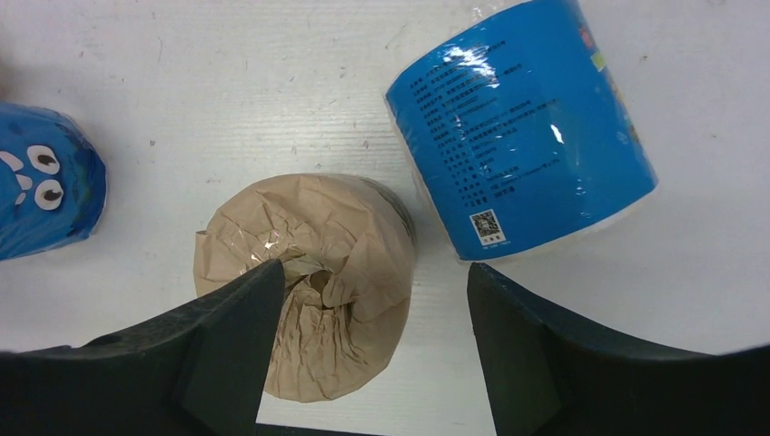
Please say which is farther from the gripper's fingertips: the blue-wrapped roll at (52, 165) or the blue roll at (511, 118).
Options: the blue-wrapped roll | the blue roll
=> the blue-wrapped roll
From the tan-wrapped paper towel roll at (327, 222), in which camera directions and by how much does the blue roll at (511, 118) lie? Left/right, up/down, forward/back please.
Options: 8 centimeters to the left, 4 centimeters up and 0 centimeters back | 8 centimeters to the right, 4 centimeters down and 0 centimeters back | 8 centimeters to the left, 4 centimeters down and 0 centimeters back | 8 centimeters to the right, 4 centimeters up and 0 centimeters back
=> 8 centimeters to the right, 4 centimeters up and 0 centimeters back
